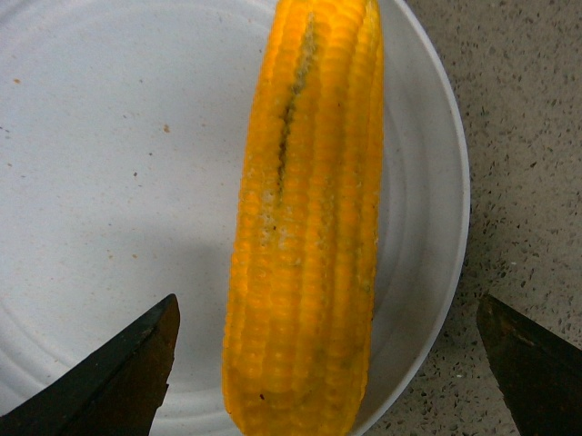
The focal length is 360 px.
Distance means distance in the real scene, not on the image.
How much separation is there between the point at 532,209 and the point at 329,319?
4.40 inches

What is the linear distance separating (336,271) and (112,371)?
0.200 ft

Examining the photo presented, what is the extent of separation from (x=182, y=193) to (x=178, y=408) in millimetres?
84

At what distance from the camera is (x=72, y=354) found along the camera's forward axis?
0.472 ft

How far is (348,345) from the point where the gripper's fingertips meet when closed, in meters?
0.017

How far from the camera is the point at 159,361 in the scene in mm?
89

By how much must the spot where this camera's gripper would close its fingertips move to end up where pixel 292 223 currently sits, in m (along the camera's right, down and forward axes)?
(-0.008, -0.022, 0.004)

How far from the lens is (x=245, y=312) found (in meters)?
0.107

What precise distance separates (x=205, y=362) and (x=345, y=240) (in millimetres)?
79

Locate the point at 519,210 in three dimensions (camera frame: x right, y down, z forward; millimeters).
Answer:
(98, -5, 155)

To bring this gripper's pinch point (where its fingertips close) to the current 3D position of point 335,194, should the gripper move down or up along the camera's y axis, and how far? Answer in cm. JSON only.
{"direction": "up", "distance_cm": 3.1}

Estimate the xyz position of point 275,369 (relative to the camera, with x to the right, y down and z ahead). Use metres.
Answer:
(-0.005, 0.041, 0.102)

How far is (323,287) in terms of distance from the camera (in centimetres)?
10.2

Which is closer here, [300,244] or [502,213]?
[300,244]

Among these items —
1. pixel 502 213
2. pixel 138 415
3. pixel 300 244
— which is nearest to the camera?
pixel 138 415

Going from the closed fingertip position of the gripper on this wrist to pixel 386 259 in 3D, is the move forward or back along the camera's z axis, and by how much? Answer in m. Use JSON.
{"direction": "forward", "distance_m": 0.041}

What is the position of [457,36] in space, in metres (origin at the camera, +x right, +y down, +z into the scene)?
(0.073, -0.081, 0.157)

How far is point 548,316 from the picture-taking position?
0.505 feet

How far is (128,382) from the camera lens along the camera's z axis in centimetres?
7.6

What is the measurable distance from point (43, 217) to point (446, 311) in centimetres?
15.9

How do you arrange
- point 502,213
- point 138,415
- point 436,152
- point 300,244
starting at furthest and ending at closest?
point 502,213 → point 436,152 → point 300,244 → point 138,415

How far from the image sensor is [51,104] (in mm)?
146

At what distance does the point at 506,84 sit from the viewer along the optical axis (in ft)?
0.515

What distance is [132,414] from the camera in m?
0.078

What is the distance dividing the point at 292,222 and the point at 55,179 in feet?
0.346

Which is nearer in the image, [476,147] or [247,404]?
[247,404]

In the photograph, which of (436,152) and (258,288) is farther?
(436,152)
